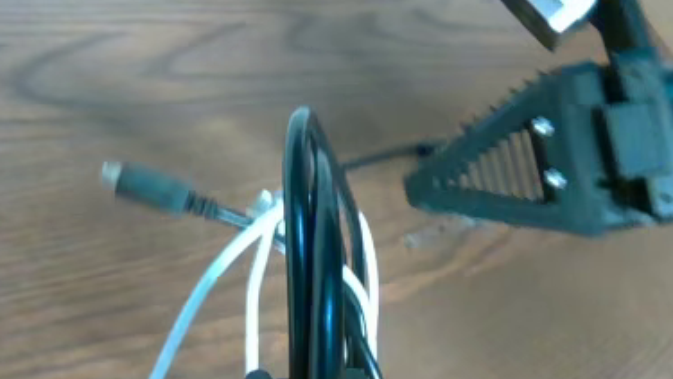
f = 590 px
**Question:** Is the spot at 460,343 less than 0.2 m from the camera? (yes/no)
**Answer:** No

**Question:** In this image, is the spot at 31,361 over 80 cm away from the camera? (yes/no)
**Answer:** No

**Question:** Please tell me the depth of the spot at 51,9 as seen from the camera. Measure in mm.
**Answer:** About 467 mm from the camera.

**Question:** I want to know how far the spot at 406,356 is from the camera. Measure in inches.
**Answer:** Somewhere near 17.4 in.

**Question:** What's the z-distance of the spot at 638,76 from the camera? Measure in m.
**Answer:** Maybe 0.210 m.

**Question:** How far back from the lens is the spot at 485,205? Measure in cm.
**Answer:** I'd say 24.8 cm.

